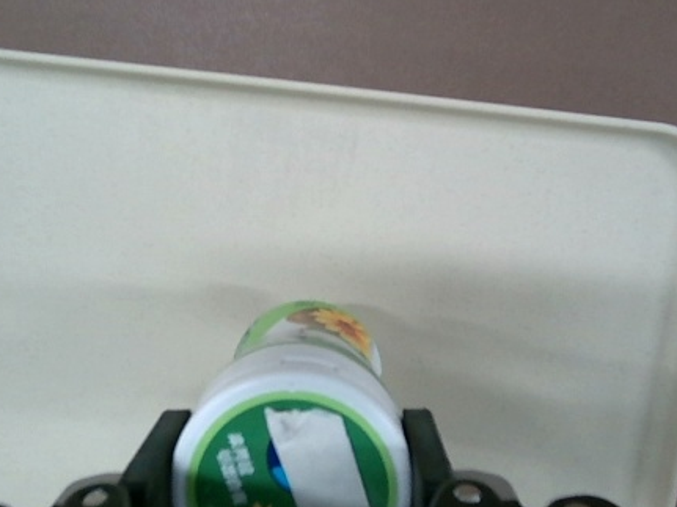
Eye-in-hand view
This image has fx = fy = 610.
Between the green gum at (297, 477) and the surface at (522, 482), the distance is 0.17 m.
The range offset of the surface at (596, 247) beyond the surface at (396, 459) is 0.11 m.
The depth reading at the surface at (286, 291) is 0.25 m.
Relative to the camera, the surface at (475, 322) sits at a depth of 0.25 m.
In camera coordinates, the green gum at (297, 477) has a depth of 0.13 m.
